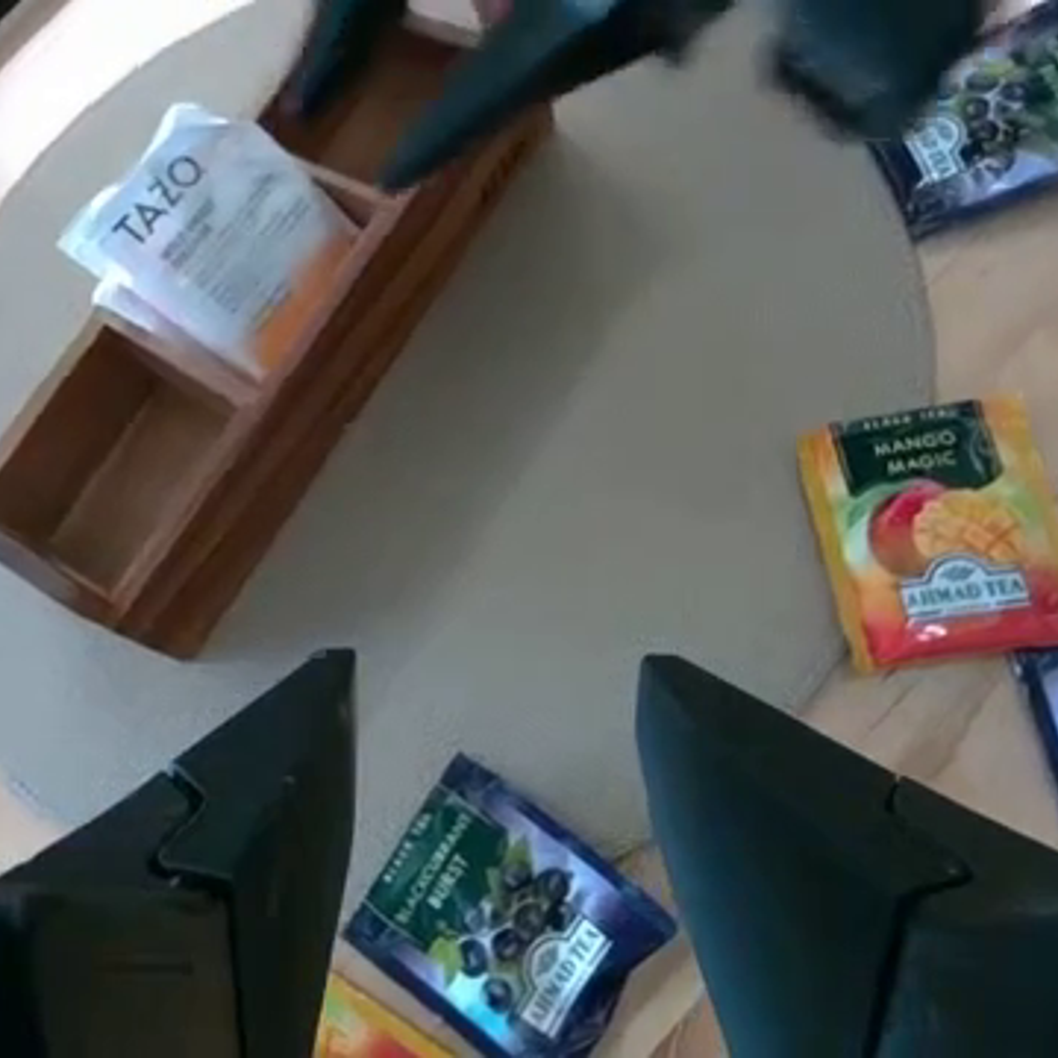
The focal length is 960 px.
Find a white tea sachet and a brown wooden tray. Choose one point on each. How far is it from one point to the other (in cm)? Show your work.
White tea sachet: at (195, 230), depth ≈ 30.3 cm
Brown wooden tray: at (216, 471), depth ≈ 28.9 cm
Gap in the image plane ≈ 7.9 cm
Depth gap = 30.3 - 28.9 = 1.4 cm
Straight-line distance = sqrt(gap in the image plane^2 + depth gap^2) = sqrt(7.9^2 + 1.4^2) = 8.0 cm
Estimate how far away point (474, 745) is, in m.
0.290
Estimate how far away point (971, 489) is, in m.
0.273
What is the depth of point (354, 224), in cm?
32.4
